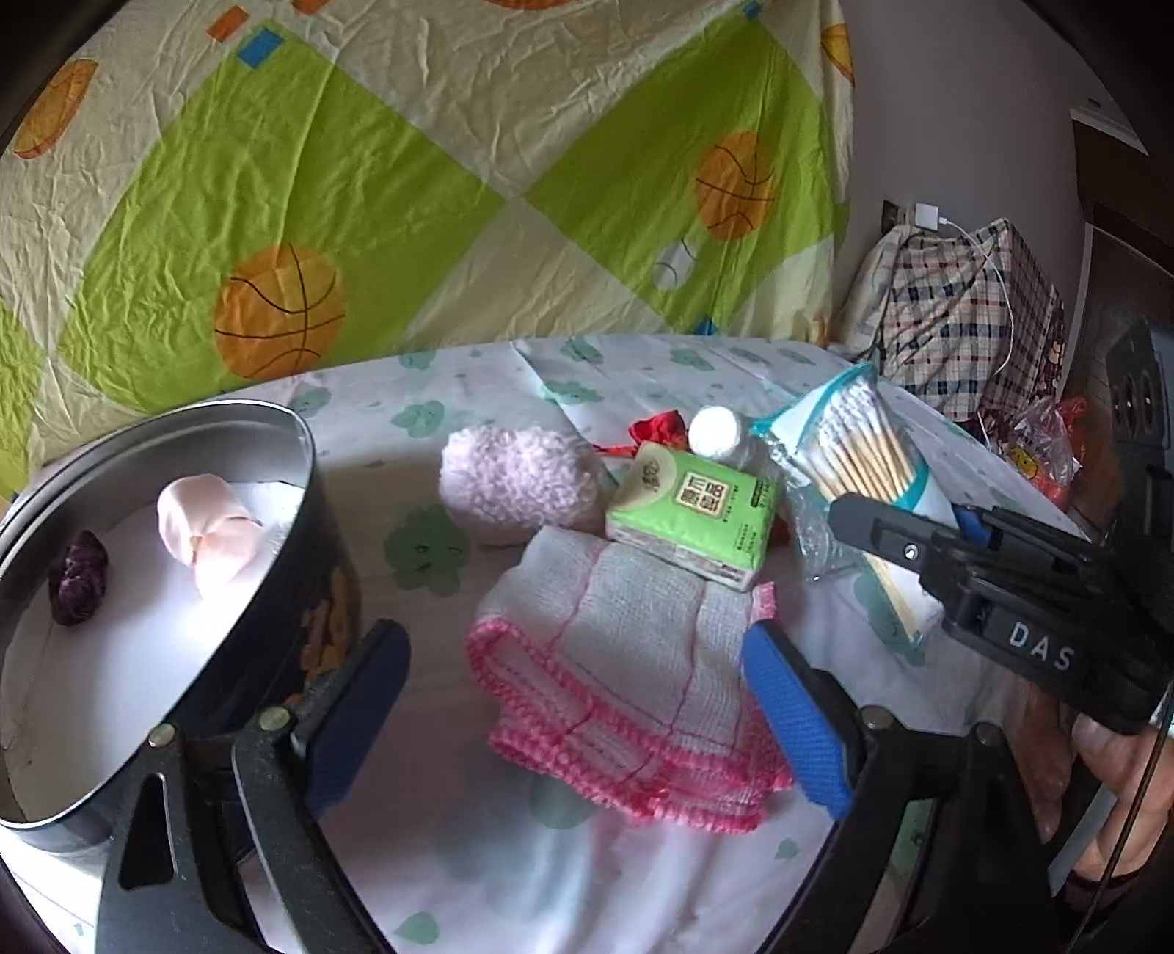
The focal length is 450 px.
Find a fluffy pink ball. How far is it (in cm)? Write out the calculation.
Pixel: (515, 476)
Edges: (439, 483), (609, 489)
Size in pixels = √((609 - 439)² + (489 - 483)²) = 170 px
Physical size ≈ 6.9 cm
Distance = focal length · physical size / size in pixels = 450 · 6.9 / 170 = 18.3 cm
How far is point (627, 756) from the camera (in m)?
0.121
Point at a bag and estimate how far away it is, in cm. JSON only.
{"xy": [850, 454], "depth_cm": 13.7}
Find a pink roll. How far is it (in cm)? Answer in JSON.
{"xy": [207, 528], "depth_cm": 15.1}
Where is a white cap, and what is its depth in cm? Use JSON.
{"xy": [715, 433], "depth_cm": 21.3}
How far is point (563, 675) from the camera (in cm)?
13.3
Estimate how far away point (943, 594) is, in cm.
9.5
